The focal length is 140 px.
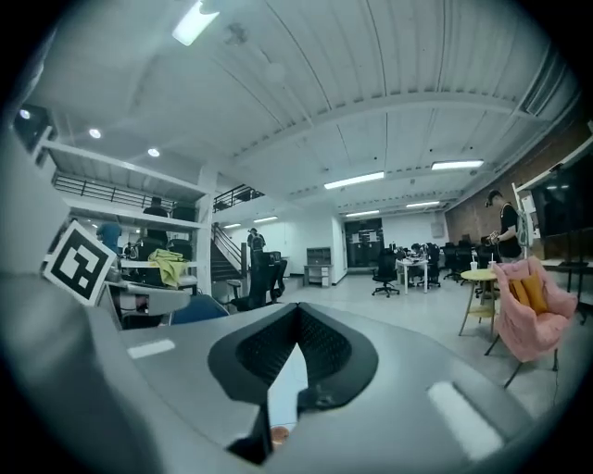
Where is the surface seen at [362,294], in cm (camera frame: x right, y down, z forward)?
(152.7, 144.8, 311.7)

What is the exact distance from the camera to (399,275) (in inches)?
131.48

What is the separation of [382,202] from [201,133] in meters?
5.26

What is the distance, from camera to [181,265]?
108.7 centimetres

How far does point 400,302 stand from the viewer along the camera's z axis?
2292 mm

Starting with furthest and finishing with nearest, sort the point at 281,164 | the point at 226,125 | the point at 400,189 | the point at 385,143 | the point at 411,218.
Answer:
the point at 411,218 > the point at 400,189 > the point at 281,164 > the point at 385,143 > the point at 226,125

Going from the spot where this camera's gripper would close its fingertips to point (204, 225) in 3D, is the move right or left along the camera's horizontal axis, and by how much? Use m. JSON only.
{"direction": "left", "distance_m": 1.060}

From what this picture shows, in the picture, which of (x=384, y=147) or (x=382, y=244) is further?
(x=382, y=244)

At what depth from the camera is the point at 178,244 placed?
120.5cm

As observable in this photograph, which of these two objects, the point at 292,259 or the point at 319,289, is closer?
the point at 319,289

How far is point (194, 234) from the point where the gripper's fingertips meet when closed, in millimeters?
2152

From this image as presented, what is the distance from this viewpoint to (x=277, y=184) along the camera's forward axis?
3431 mm

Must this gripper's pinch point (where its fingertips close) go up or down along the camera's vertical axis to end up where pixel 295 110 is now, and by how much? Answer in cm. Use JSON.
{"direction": "up", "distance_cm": 164.9}

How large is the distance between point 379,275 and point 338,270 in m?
1.75

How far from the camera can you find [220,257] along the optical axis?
495.0 centimetres

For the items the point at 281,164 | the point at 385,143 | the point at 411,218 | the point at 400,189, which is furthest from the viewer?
the point at 411,218

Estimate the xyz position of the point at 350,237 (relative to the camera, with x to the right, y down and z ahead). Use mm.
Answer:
(2054, 69, 5523)

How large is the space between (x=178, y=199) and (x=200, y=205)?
1.046 ft

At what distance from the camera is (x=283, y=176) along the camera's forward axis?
3061 millimetres

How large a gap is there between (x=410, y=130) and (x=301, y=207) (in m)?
3.72

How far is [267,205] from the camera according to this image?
496.1 centimetres

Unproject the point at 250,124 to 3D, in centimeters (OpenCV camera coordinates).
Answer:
(-69.2, -155.5, 159.3)

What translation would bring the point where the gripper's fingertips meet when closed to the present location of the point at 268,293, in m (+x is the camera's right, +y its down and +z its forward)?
(-0.413, 0.700, 1.634)

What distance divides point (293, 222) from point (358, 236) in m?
2.65

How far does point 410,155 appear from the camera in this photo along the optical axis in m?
2.07

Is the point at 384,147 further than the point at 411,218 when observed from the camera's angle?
No

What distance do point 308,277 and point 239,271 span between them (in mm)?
2515
